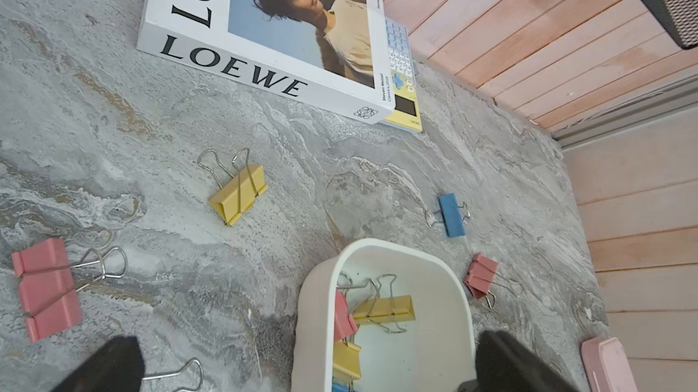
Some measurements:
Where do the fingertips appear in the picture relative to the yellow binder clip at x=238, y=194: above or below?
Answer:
In the picture, the fingertips are below the yellow binder clip at x=238, y=194.
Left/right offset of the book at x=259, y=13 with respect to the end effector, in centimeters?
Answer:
Approximately 4.6cm to the left.
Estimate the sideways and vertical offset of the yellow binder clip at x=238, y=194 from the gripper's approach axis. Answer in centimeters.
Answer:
It's 5.8cm to the left and 8.0cm down.
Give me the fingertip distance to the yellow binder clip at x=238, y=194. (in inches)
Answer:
Estimated at 8.1in.
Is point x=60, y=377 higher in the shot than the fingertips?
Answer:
No.
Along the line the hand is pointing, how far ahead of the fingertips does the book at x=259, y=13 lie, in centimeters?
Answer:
29.1cm more.
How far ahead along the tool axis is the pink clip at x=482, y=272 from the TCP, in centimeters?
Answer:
The pink clip at x=482, y=272 is 26.2cm ahead.
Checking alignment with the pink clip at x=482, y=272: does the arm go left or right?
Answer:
Looks like right.
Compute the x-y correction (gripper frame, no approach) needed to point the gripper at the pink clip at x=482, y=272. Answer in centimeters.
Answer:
You'd move 21.4cm to the right and 24.2cm down.
